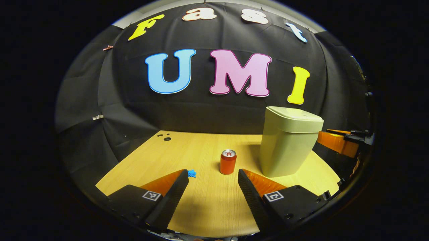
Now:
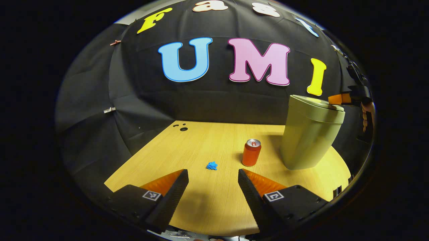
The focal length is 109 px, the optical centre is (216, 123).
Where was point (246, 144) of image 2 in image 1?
[222, 154]
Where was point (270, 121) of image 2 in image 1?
[251, 131]
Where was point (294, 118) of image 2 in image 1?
[269, 129]
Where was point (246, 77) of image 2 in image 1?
[225, 89]
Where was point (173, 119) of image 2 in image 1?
[158, 129]
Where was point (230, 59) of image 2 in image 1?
[211, 71]
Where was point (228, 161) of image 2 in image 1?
[207, 169]
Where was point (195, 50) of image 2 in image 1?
[179, 62]
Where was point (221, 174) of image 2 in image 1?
[200, 181]
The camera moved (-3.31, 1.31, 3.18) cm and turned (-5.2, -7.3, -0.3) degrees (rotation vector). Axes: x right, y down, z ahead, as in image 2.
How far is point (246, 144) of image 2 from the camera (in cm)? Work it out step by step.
Same point in image 1: (222, 154)
Lens distortion: too large to triangulate
Depth by eye ~ 36.0 cm
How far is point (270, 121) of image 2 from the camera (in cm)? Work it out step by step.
Same point in image 1: (251, 131)
Lens distortion: too large to triangulate
Depth by eye ~ 67.5 cm
